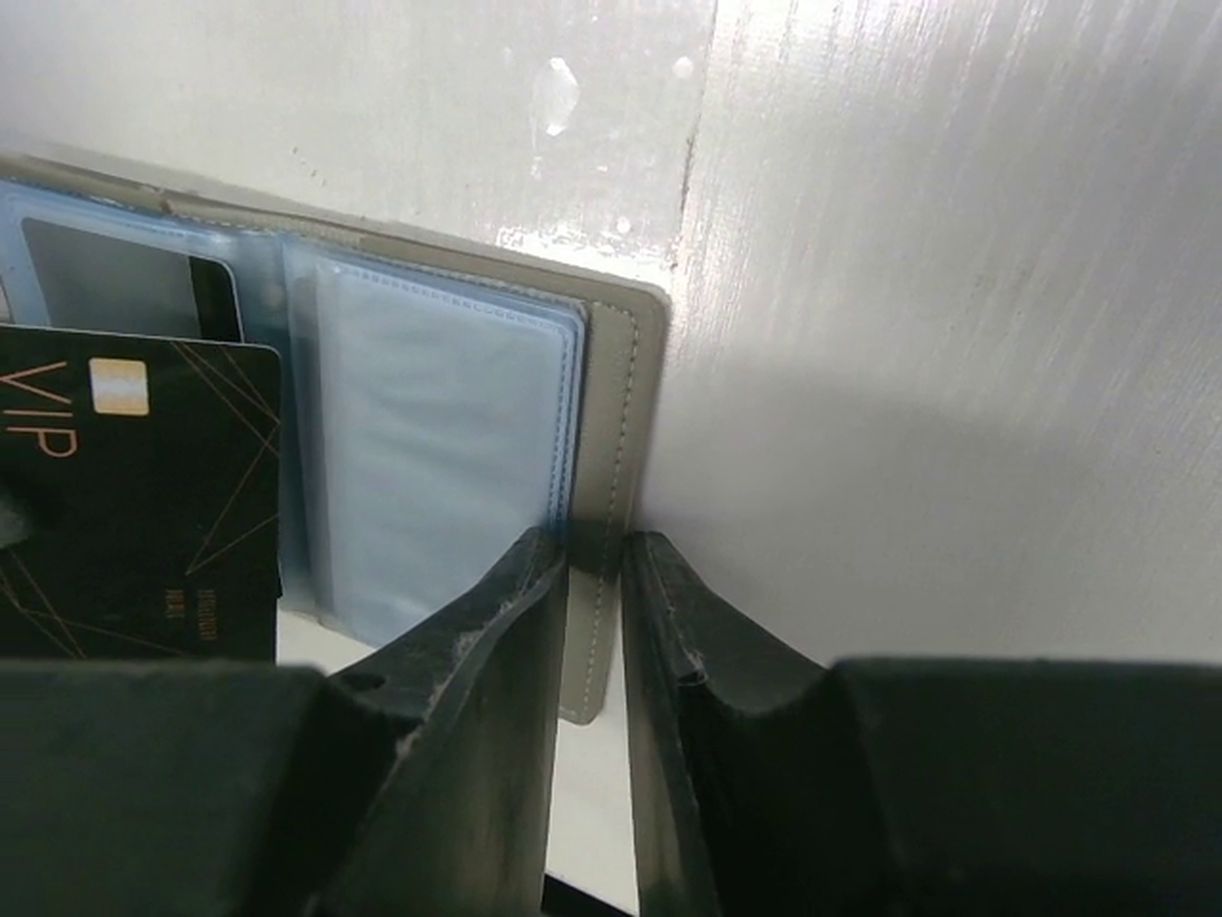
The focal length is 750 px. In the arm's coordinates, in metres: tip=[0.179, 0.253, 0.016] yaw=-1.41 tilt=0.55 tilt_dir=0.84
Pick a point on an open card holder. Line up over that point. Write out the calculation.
Open card holder: pixel (631, 421)
Going straight down, the gripper lands at: (593, 546)
Gap right in the picture ~ 0.008 m
Gap up in the picture ~ 0.028 m
Picture right, in the arm's axes = (cos(yaw), sin(yaw)) = (cos(-1.41), sin(-1.41)) = (0.160, -0.987)
Picture up, in the arm's axes = (-sin(yaw), cos(yaw)) = (0.987, 0.160)
Move = gap right * picture right + gap up * picture up = 0.008 * (0.160, -0.987) + 0.028 * (0.987, 0.160) = (0.029, -0.003) m
New position = tip + move = (0.179, 0.253) + (0.029, -0.003) = (0.208, 0.250) m
Length of the move = sqrt(0.029**2 + (-0.003)**2) = 0.029 m
Lined up to begin with (within 0.02 m)? 0.029 >= 0.02, so no
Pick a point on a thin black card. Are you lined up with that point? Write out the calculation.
Thin black card: pixel (134, 507)
Going straight down, the gripper lands at: (593, 546)
Gap right in the picture ~ -0.085 m
Gap up in the picture ~ 0.008 m
Picture right, in the arm's axes = (cos(yaw), sin(yaw)) = (cos(-1.41), sin(-1.41)) = (0.160, -0.987)
Picture up, in the arm's axes = (-sin(yaw), cos(yaw)) = (0.987, 0.160)
Move = gap right * picture right + gap up * picture up = -0.085 * (0.160, -0.987) + 0.008 * (0.987, 0.160) = (-0.006, 0.085) m
New position = tip + move = (0.179, 0.253) + (-0.006, 0.085) = (0.173, 0.338) m
Length of the move = sqrt((-0.006)**2 + 0.085**2) = 0.085 m
Lined up (within 0.02 m)? 0.085 >= 0.02, so no
